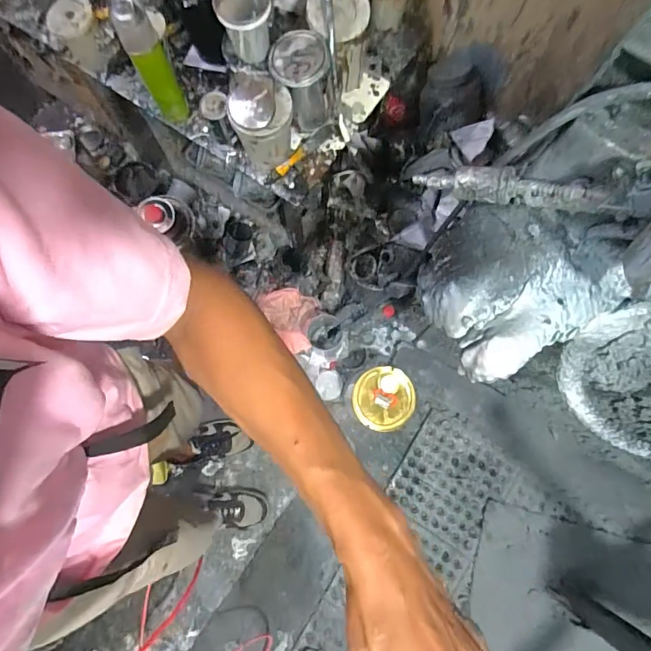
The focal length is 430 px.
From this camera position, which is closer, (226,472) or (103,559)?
(103,559)

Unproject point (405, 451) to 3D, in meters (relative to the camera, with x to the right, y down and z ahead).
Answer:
(0.244, 0.388, 1.325)

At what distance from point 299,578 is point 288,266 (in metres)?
0.93

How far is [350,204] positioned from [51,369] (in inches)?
39.90

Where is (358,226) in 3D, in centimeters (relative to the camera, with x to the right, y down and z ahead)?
(9.8, -29.0, 126.6)

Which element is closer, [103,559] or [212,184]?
[103,559]

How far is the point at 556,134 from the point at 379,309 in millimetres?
962

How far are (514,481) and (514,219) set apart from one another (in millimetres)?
1087

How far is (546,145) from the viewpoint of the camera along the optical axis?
0.46 m

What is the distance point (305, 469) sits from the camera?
28.6 centimetres

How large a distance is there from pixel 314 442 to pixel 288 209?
3.019 ft

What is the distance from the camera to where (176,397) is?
78.1 centimetres

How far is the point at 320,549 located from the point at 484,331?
103.2 cm

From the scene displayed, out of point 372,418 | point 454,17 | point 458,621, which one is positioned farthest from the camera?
point 372,418

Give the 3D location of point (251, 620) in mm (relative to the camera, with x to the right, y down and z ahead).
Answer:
(-205, 822, 1203)

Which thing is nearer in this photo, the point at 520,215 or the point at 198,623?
the point at 520,215

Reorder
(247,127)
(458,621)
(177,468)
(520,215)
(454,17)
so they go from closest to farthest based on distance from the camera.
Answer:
(458,621)
(520,215)
(247,127)
(454,17)
(177,468)

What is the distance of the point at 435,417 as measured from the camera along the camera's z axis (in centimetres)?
134.6

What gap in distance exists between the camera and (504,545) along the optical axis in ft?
4.07

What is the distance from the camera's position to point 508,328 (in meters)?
0.47

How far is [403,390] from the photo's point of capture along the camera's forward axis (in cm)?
113.1

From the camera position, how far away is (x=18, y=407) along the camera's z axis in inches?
10.17

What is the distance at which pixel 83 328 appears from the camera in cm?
25.9
